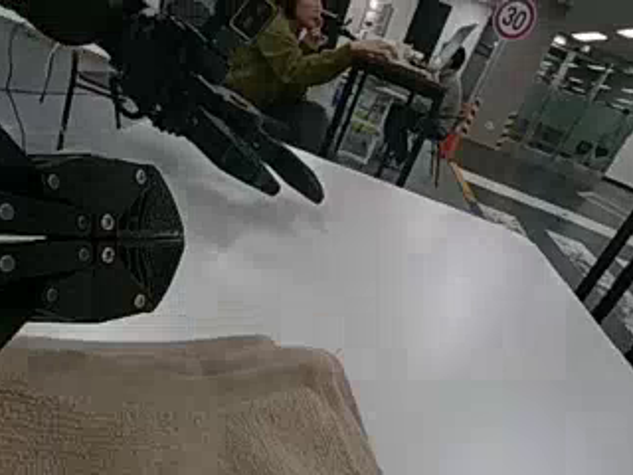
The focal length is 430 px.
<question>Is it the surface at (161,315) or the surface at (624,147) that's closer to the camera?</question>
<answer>The surface at (161,315)</answer>
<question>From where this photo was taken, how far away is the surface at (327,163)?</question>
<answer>Around 0.67 m</answer>
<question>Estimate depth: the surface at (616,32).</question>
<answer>Around 5.38 m</answer>
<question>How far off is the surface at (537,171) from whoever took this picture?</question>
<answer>Around 6.23 m</answer>
